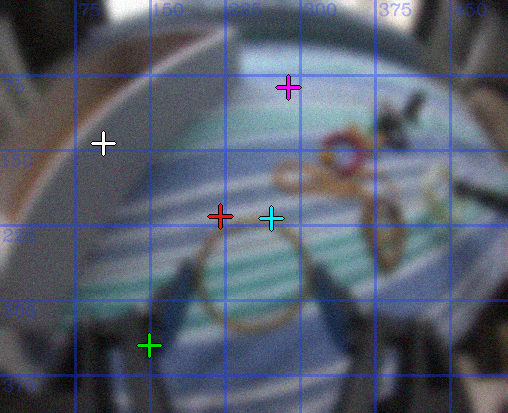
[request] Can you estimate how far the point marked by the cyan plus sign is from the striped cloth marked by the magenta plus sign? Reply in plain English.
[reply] Going straight from the striped cloth marked by the magenta plus sign to the point marked by the cyan plus sign covers 255 mm.
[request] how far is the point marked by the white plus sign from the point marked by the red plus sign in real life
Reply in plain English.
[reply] As the crow flies, the point marked by the red plus sign to the point marked by the white plus sign is 138 mm.
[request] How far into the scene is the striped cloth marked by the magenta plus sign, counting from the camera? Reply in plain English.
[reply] The estimated depth of the striped cloth marked by the magenta plus sign from the camera is 326 mm.
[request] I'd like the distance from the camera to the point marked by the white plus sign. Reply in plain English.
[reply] The depth of the point marked by the white plus sign is 154 mm.
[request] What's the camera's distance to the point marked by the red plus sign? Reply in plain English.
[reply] The point marked by the red plus sign lies at roughly 206 mm from the camera.
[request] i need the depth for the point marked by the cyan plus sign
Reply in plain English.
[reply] The z-distance from the camera to the point marked by the cyan plus sign is 207 mm.
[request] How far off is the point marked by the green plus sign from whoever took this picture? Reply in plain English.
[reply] The estimated depth of the point marked by the green plus sign from the camera is 57 mm.
